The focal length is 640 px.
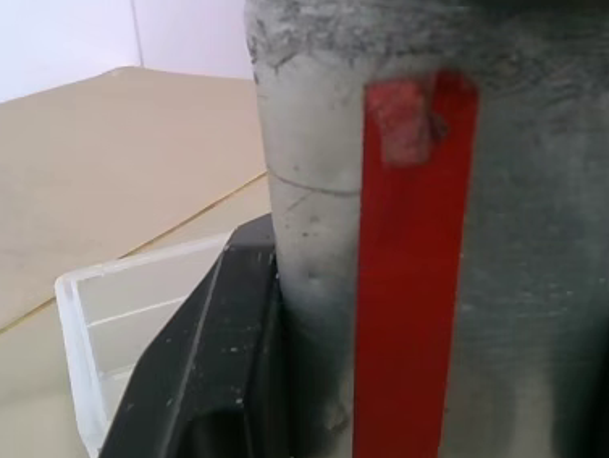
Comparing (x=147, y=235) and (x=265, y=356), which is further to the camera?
(x=147, y=235)

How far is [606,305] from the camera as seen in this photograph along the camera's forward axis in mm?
65

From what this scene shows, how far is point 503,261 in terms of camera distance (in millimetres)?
59

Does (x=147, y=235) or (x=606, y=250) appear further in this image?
(x=147, y=235)

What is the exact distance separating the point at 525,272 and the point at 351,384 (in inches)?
0.92

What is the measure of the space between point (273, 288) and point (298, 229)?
10mm

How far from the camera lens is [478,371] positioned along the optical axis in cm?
6.4

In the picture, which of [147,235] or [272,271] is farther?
[147,235]

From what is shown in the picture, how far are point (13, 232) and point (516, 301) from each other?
1.368 ft

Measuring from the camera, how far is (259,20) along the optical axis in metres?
0.061

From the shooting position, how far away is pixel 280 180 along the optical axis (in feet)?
0.215

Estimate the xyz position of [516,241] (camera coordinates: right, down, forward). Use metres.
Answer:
(0.020, 0.001, 0.058)

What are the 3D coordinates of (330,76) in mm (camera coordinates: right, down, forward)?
(2, -14, 57)

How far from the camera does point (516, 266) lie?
2.33 inches

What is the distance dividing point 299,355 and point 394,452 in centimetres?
1.5

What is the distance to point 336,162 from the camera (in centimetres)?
6.0

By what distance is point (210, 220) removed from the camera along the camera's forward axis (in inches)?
16.43

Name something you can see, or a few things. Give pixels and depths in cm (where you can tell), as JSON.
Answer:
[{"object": "clear plastic box", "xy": [126, 318]}, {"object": "jar", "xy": [310, 220], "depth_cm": 6.4}]
